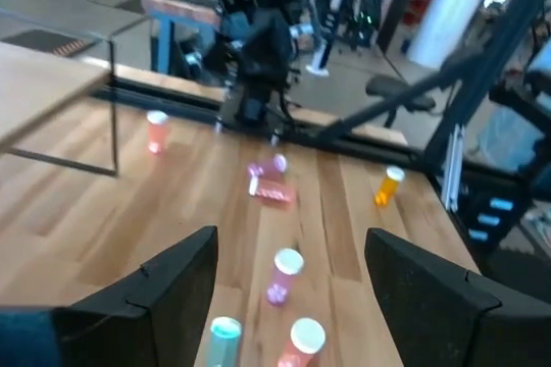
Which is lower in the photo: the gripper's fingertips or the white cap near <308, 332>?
The white cap near <308, 332>
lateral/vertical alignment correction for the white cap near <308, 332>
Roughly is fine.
2 centimeters right, 14 centimeters down
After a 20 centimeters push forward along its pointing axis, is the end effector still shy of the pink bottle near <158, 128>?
Yep
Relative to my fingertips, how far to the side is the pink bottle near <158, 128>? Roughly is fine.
17 centimeters left
